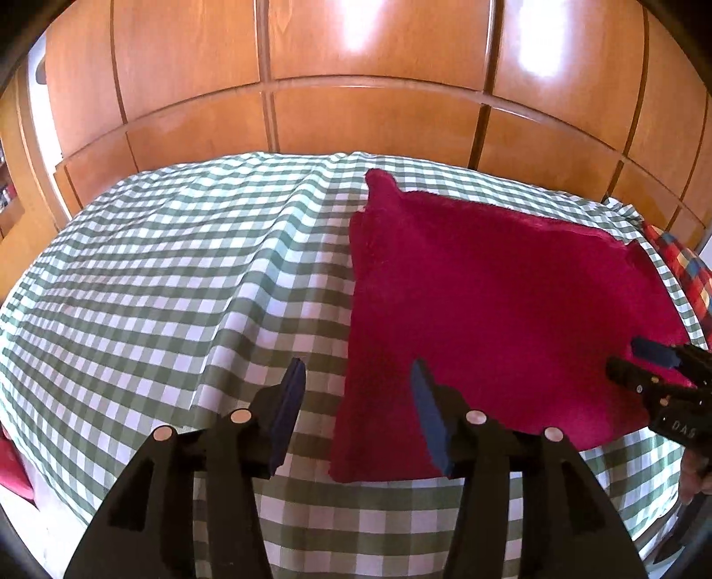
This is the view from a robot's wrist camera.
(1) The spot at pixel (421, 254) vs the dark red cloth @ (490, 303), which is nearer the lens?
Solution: The dark red cloth @ (490, 303)
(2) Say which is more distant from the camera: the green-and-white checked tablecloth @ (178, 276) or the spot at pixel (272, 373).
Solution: The green-and-white checked tablecloth @ (178, 276)
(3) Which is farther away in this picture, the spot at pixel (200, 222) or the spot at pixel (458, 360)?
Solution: The spot at pixel (200, 222)
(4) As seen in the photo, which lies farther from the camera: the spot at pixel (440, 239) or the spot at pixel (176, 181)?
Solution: The spot at pixel (176, 181)
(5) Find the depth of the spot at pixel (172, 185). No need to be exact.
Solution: Around 14 in
